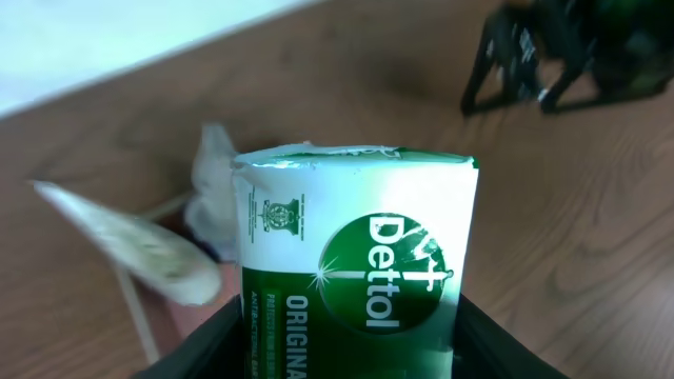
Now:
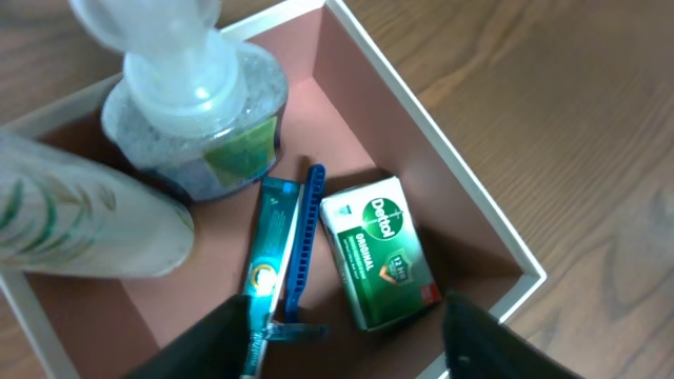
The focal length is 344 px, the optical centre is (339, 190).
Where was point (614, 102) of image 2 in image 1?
[521, 206]
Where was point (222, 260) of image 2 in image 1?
hidden
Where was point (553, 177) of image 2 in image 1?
[471, 258]
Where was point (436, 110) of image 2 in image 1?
hidden
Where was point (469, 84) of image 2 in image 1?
hidden
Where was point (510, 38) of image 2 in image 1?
hidden
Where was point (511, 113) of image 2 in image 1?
hidden
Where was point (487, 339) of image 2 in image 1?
on the gripper
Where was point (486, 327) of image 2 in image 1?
on the gripper
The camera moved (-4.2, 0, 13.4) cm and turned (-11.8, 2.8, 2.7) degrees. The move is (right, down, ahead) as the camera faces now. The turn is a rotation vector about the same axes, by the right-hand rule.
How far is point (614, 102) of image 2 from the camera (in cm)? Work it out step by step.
Match in image 1: (521, 206)
Lens distortion: small
Corrected for the turn = (521, 206) rotated by (11.8, -2.8, -2.7) degrees = (501, 127)
Shift in x = 501 − 614 = -113 px
Pixels from centre = 501 − 339 = 162 px
Depth = (focal length × move right − pixels from centre × move ahead) ÷ shift = (344 × (-4.2) − 162 × 13.4) ÷ (-113) = (-1444.8 − 2170.8) ÷ (-113) = -3615.6 ÷ (-113) = 32.0 cm
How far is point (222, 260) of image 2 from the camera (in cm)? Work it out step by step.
Match in image 1: hidden, so can't triangulate
Estimated depth ≈ 22.7 cm
